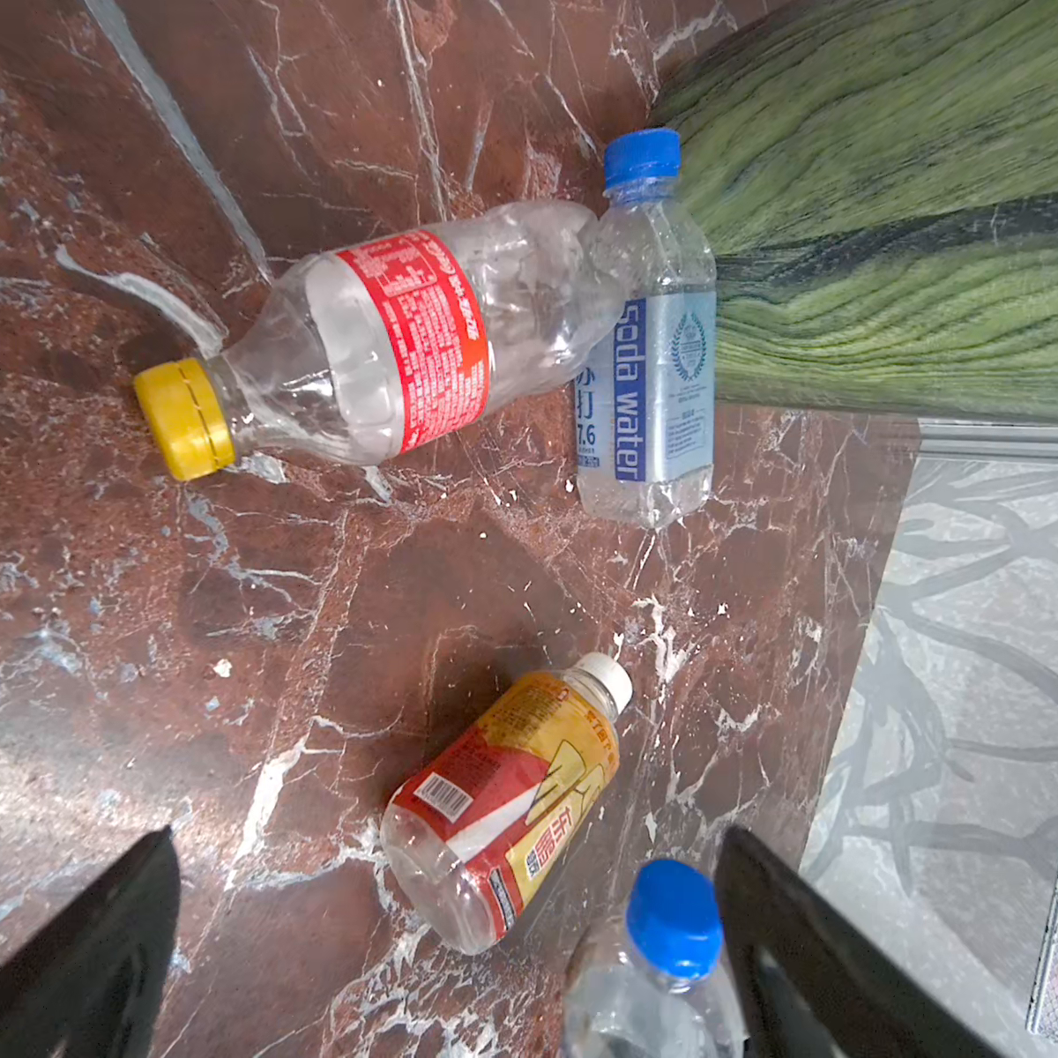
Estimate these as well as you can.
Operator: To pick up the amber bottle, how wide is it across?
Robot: Approx. 59 millimetres
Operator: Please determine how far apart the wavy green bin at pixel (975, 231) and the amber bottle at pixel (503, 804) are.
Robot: Approx. 262 millimetres
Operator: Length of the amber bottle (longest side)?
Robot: Approx. 136 millimetres
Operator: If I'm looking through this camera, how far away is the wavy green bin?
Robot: Approx. 214 millimetres
